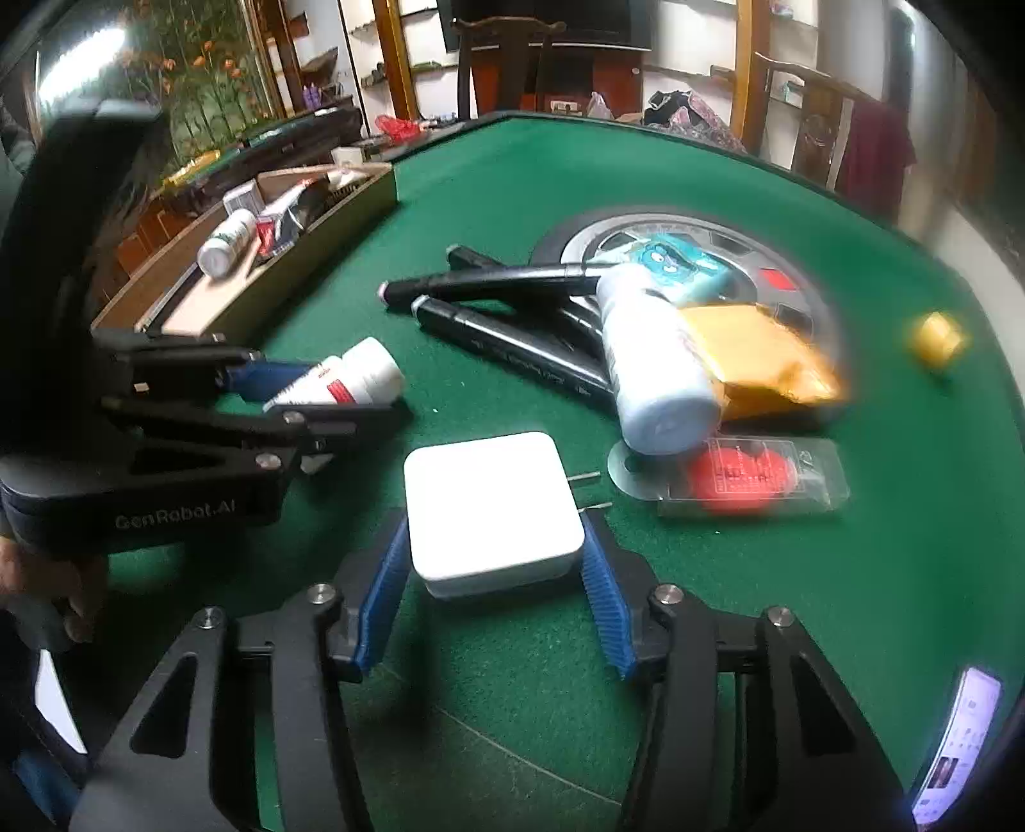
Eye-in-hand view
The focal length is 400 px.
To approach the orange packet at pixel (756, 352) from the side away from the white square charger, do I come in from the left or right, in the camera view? right
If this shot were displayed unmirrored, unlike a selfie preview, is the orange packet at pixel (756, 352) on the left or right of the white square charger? right
